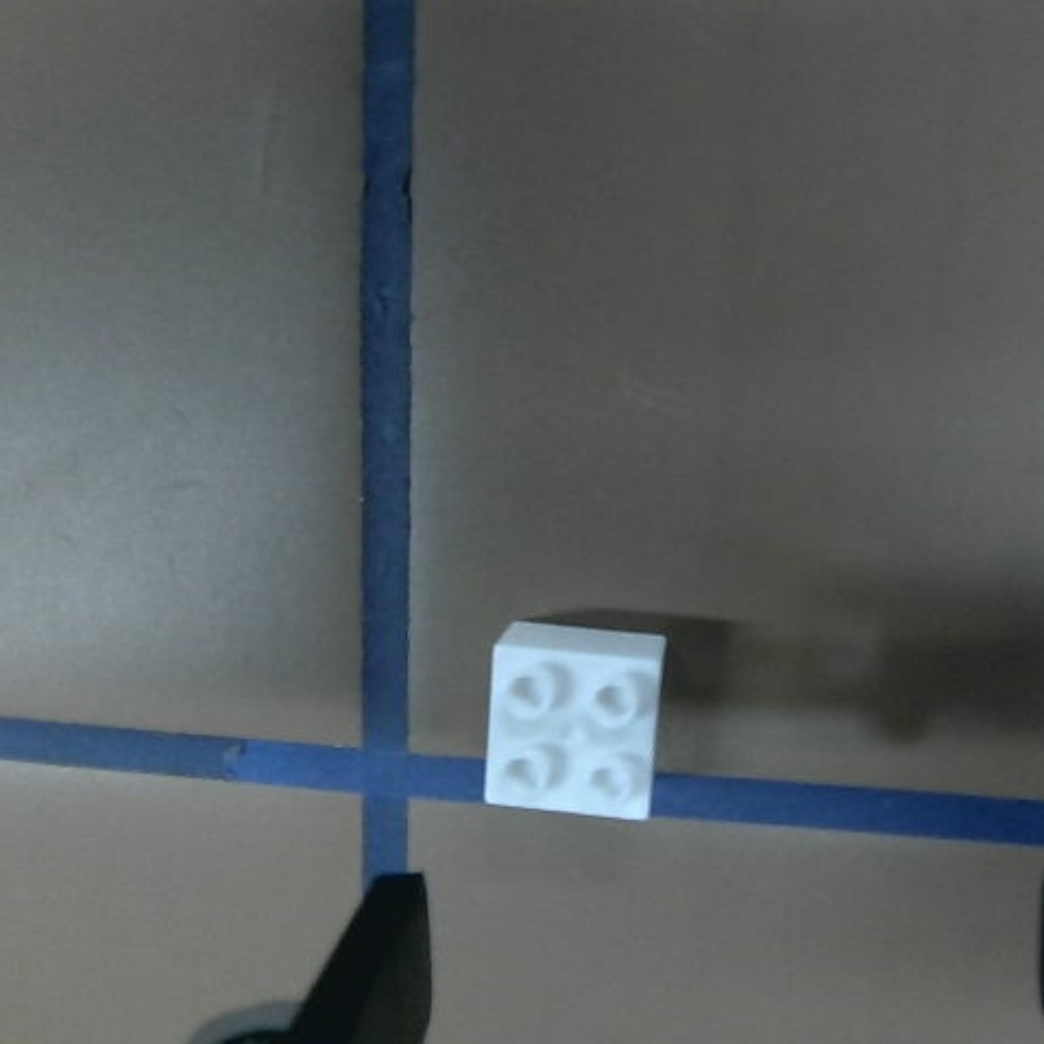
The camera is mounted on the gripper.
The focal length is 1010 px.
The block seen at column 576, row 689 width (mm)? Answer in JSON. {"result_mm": 31}
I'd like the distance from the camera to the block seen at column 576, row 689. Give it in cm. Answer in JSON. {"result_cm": 18.9}
